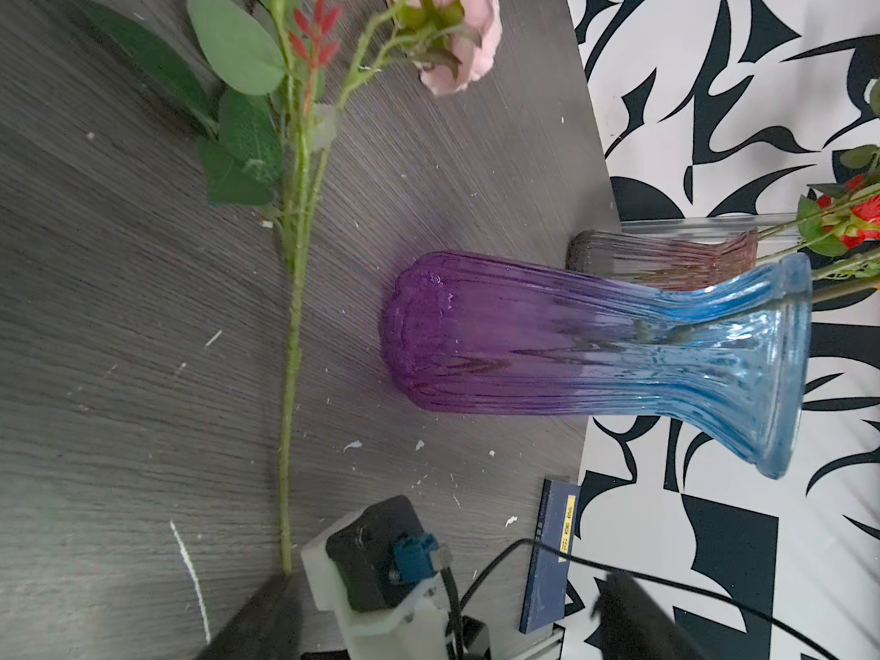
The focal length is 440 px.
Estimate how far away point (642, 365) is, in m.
0.224
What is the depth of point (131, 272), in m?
0.169
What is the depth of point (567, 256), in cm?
61.3
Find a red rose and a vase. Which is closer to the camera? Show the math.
Red rose: at (879, 209), depth: about 51.5 cm
Vase: at (501, 336), depth: about 25.7 cm
Compare the depths: 25.7 < 51.5
Answer: vase
